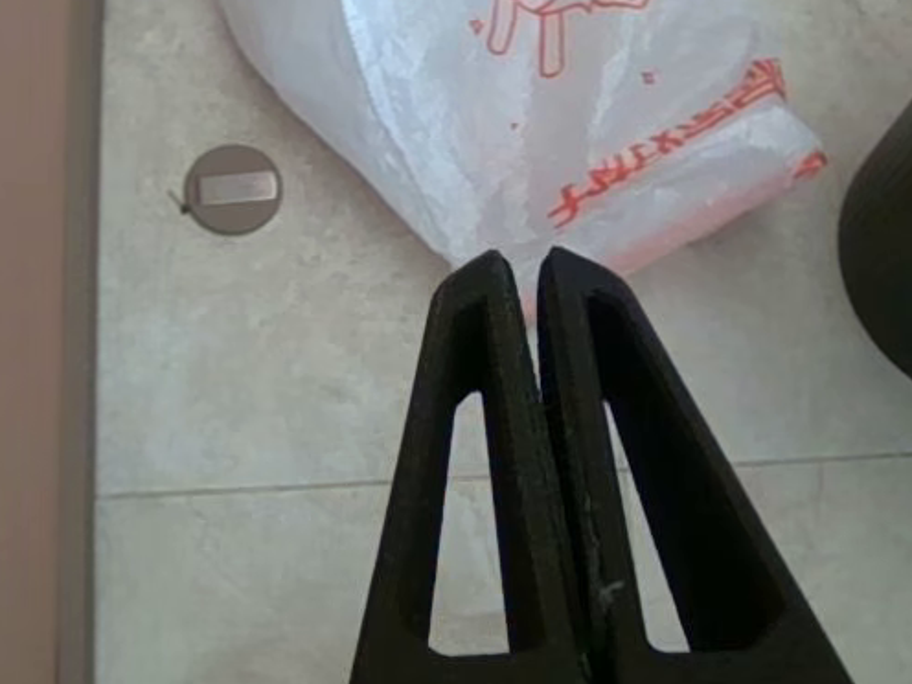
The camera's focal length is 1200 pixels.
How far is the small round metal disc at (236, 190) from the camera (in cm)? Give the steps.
Actual size ≈ 5.8 cm
Opposite edges: (184, 190), (280, 190)
Apparent size = 280 - 184 = 96 px
Distance = focal length · actual size / apparent size = 1200 · 5.8 / 96 = 72.5 cm
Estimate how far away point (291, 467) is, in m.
0.674
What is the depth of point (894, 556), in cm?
68.5
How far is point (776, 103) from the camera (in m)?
0.643
